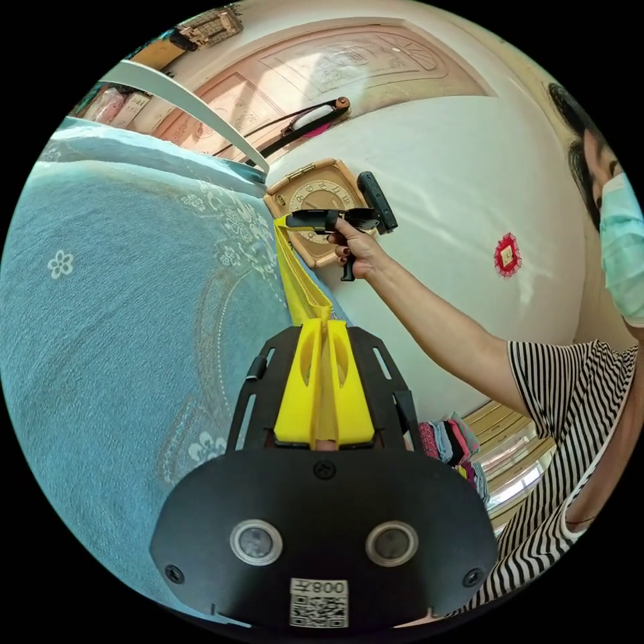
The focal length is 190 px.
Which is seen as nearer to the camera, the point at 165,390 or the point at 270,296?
the point at 165,390

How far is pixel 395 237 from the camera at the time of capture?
1042 millimetres

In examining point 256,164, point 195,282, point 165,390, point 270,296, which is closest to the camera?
point 165,390

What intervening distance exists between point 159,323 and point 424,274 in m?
1.346

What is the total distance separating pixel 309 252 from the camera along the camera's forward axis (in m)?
0.923

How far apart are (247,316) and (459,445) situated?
2088 millimetres

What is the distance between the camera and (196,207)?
297mm

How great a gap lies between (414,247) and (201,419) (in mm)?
1301

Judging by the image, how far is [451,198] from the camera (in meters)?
0.905

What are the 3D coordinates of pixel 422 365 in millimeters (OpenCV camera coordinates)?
(846, 318, 1465)

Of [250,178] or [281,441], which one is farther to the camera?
[250,178]

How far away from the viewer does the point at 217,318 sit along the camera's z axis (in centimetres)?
25.4

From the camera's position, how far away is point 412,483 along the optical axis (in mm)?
42

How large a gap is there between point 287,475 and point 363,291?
1.195 metres

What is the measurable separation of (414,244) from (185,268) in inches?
48.20

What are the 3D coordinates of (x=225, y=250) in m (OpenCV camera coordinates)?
(-0.205, -0.160, 0.343)

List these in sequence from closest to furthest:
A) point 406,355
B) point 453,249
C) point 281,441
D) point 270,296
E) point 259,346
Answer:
point 281,441 < point 259,346 < point 270,296 < point 453,249 < point 406,355

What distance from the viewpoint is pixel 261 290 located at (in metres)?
0.412

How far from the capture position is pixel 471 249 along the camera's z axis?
1.043 meters

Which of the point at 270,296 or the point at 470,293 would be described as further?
the point at 470,293

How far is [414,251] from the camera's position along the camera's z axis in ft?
3.535

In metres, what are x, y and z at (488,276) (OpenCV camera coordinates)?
(1.298, -0.406, 1.115)

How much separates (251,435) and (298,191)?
41.38 inches
